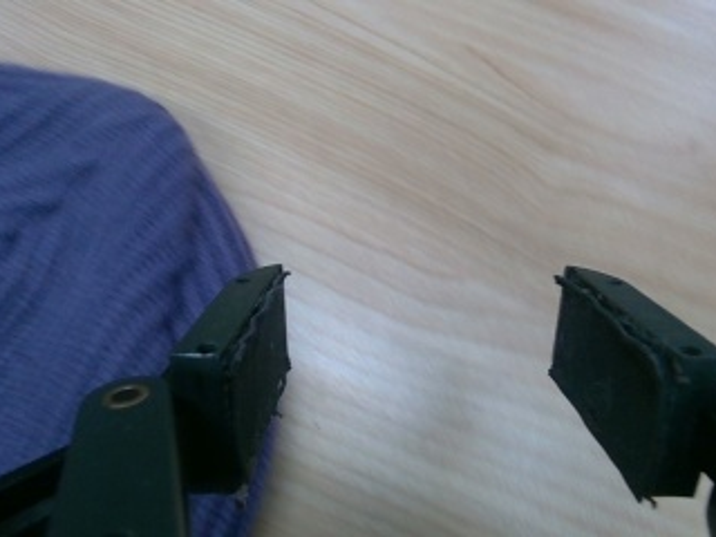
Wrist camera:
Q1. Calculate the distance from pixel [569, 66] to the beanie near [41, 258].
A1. ~0.203 metres

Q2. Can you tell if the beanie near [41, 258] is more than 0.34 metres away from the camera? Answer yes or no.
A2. No

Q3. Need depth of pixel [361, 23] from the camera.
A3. ~0.196 metres

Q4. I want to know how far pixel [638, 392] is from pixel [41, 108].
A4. ~0.185 metres

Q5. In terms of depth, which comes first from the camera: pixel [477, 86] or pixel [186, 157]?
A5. Pixel [186, 157]

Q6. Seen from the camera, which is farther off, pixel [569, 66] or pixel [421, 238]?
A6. Pixel [569, 66]

